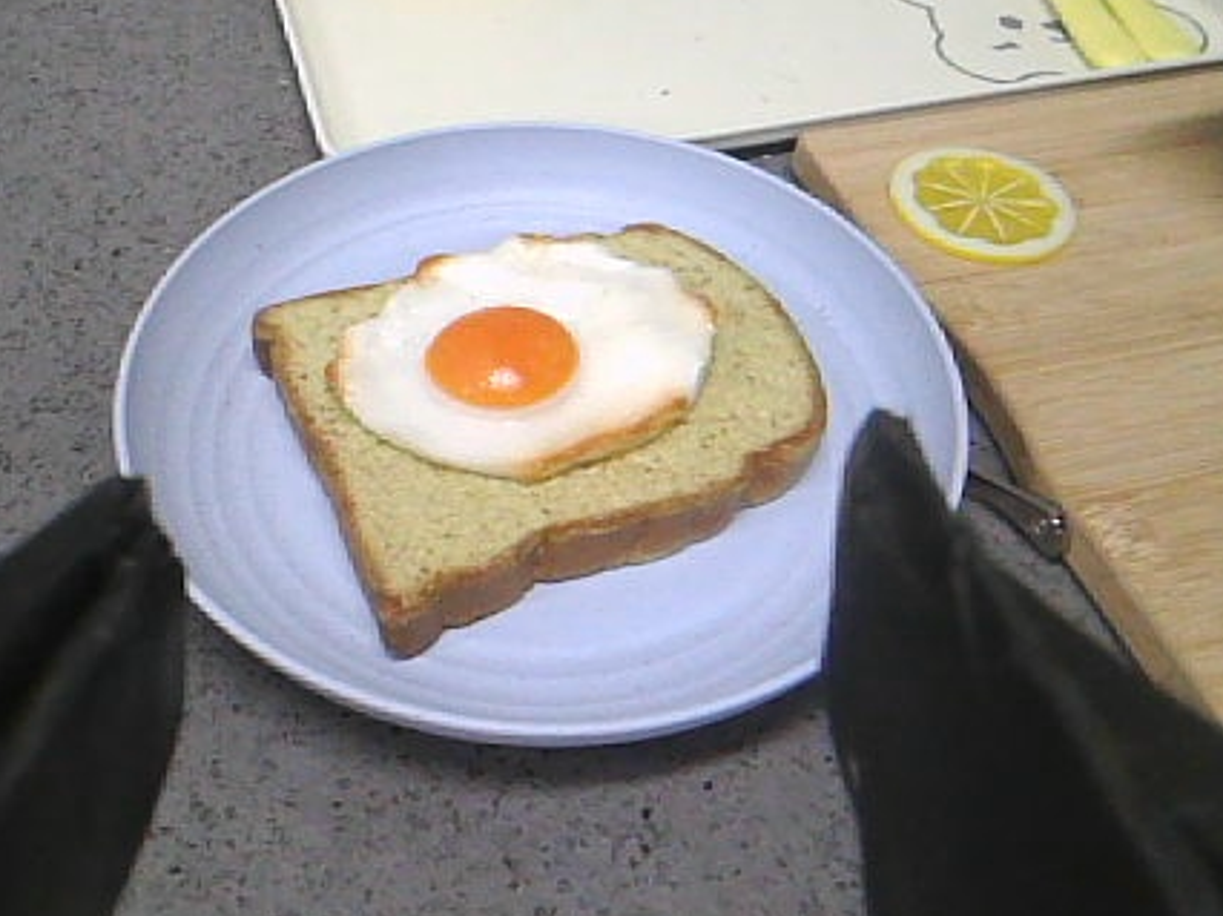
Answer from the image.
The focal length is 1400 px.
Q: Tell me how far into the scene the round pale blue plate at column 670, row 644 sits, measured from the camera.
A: 34.5 cm.
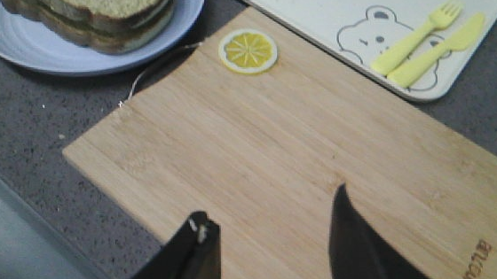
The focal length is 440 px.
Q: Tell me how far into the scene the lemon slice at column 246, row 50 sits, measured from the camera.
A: 42.3 cm.
